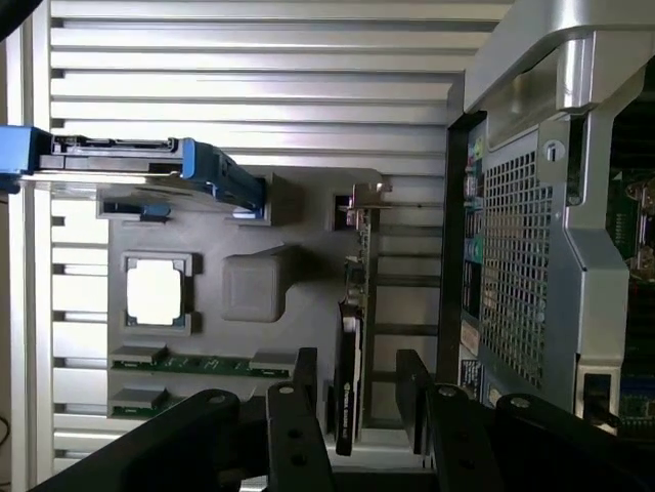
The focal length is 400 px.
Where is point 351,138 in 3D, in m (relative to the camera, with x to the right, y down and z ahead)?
(0.020, -0.089, 0.321)

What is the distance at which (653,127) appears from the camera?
11.25 inches

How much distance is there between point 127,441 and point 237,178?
0.517 feet

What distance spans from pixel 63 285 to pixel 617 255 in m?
0.381

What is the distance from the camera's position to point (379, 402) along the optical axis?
32.8 cm

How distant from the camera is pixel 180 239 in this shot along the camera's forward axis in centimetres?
32.4

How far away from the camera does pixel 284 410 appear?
0.316 ft

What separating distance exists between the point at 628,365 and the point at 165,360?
353 millimetres

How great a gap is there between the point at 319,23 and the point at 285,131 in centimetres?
9.0

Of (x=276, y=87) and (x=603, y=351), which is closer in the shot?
(x=603, y=351)

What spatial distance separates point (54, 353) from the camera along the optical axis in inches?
13.38

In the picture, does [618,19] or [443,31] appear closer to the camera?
[618,19]

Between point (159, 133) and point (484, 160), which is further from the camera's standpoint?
point (159, 133)

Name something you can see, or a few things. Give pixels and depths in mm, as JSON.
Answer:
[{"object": "computer case", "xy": [532, 256], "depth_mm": 191}, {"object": "gpu", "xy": [349, 401], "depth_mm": 247}, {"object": "gray holder", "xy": [260, 282], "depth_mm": 179}]

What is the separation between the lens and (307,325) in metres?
0.322

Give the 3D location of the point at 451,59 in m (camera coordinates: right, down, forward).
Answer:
(0.098, -0.149, 0.312)

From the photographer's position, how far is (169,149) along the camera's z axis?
0.550 ft

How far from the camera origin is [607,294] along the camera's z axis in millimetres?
148
